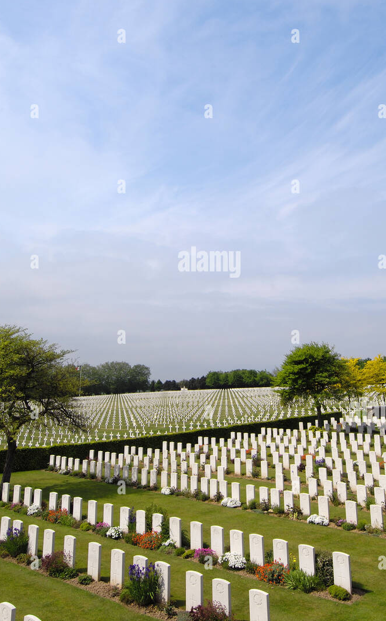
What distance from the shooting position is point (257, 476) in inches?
794

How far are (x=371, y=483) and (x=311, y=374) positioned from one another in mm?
19544

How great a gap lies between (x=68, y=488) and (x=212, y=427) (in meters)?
16.5

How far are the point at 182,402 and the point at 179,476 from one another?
4715 cm

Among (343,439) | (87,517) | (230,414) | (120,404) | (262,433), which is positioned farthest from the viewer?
(120,404)

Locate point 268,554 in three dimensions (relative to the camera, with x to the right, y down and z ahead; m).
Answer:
(1.70, 5.47, 10.66)

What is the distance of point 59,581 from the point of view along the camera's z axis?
10.3 m

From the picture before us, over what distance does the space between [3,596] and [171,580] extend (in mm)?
3299

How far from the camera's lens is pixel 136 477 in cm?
1997

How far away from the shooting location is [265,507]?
14.9 metres

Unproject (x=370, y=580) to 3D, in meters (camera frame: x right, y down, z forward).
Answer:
(3.60, 5.47, 9.59)

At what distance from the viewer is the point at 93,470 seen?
72.4 ft

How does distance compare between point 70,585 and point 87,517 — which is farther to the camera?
point 87,517

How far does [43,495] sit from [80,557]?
724cm

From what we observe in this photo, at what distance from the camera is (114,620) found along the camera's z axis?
27.1 feet

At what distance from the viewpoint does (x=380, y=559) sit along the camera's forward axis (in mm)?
10401

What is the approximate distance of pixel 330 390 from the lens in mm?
35517

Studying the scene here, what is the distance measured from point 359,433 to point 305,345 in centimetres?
1035

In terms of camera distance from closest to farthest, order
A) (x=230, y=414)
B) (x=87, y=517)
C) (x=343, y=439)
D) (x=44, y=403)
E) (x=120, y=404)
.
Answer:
(x=87, y=517)
(x=44, y=403)
(x=343, y=439)
(x=230, y=414)
(x=120, y=404)

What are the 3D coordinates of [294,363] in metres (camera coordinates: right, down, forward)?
(7.84, 4.14, 35.93)

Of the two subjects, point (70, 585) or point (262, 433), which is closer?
point (70, 585)

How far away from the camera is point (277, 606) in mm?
8545

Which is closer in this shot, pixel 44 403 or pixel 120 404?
pixel 44 403
